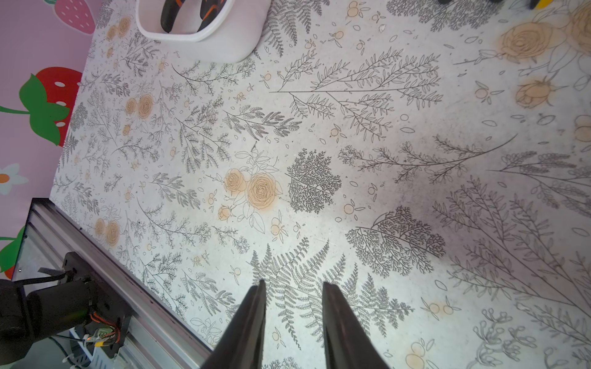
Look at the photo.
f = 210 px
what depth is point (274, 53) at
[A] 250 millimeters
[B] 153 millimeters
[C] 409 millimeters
[A]
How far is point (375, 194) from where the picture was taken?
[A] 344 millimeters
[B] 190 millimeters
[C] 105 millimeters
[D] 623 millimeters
[B]
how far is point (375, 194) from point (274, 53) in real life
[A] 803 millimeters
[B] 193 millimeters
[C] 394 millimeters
[B]
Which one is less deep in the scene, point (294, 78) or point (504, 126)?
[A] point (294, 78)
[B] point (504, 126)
[B]
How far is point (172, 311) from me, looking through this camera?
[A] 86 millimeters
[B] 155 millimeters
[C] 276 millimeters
[C]
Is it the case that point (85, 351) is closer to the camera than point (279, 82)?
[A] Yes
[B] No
[B]
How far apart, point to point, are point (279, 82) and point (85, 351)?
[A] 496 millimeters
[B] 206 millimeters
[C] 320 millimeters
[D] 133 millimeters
[A]
